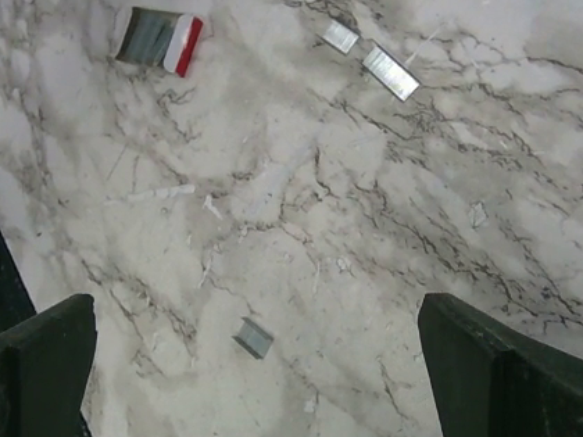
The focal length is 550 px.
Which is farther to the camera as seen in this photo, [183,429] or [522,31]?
[183,429]

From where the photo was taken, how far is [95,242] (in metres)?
0.387

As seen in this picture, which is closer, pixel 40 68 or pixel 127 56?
pixel 127 56

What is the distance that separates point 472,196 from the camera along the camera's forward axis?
0.241m

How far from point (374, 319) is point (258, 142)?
4.80 inches

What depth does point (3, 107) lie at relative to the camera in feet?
1.620

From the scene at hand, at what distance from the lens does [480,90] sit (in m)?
0.246

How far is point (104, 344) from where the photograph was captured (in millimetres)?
365

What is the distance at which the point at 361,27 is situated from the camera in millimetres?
287

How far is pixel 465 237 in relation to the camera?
0.239m

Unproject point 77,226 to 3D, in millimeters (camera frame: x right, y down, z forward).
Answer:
(-159, 6, 402)

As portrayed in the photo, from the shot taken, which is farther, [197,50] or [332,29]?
[197,50]

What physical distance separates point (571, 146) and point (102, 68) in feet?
1.085

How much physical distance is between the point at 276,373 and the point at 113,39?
28.1 centimetres

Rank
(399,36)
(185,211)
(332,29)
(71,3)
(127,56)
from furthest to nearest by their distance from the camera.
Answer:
(71,3), (127,56), (185,211), (332,29), (399,36)

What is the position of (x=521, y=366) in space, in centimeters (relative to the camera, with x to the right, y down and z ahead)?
(3.9, 2.5, 9.1)

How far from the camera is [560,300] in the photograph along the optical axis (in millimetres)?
215

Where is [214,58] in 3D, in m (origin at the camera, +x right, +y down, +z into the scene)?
(-0.049, -0.100, 0.345)

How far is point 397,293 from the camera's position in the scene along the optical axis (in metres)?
0.253

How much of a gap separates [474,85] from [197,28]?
18.9 centimetres

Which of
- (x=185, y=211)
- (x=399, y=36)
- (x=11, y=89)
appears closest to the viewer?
(x=399, y=36)

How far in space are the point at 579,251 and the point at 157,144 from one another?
0.850 ft

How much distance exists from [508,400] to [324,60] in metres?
0.235
